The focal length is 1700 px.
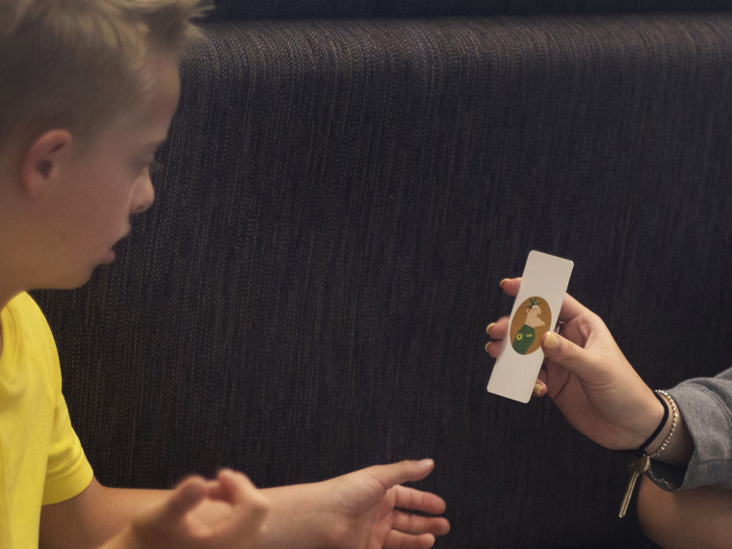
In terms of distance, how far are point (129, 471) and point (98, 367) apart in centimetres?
11

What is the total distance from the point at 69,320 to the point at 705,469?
59 centimetres

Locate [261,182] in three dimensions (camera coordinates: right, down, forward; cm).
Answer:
(-9, -8, 152)

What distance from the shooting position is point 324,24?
1.56 metres

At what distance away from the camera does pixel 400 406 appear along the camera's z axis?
167 cm

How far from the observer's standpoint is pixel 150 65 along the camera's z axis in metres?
1.11

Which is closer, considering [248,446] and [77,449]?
[77,449]

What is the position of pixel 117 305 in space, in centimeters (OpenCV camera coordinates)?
(-21, 3, 149)

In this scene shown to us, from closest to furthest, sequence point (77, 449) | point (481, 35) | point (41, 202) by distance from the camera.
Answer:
point (41, 202), point (77, 449), point (481, 35)

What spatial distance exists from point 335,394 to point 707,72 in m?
0.49

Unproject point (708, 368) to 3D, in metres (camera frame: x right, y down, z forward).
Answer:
(0.37, 0.10, 1.82)

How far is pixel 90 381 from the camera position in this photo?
1.50m

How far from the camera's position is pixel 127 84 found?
1.10 meters

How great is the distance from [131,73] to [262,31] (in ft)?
1.42

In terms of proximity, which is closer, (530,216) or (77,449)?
(77,449)

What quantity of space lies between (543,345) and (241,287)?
278mm

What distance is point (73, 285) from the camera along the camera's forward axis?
3.79ft

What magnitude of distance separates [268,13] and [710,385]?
542mm

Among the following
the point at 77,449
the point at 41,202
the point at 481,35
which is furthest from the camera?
the point at 481,35

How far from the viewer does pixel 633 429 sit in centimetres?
154

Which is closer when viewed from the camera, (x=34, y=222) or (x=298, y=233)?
(x=34, y=222)

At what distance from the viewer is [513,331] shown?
148 centimetres

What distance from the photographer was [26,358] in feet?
4.01
